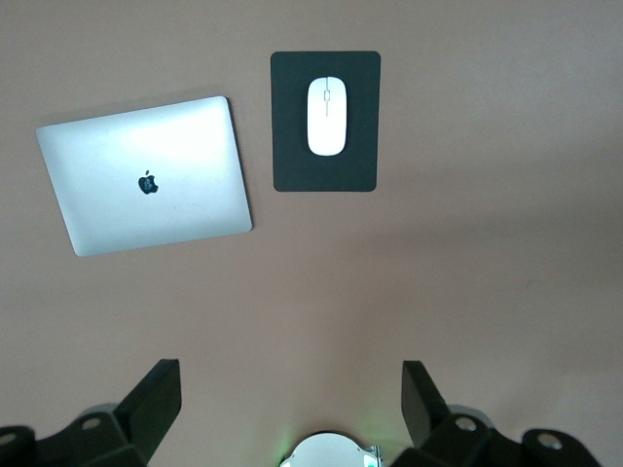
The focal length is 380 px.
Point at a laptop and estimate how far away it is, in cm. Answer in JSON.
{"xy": [150, 177], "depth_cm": 59.5}
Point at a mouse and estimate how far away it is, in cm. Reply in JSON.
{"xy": [327, 89], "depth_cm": 55.5}
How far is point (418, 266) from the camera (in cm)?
63.8
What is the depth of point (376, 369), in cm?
68.7
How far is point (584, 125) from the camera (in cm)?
58.1
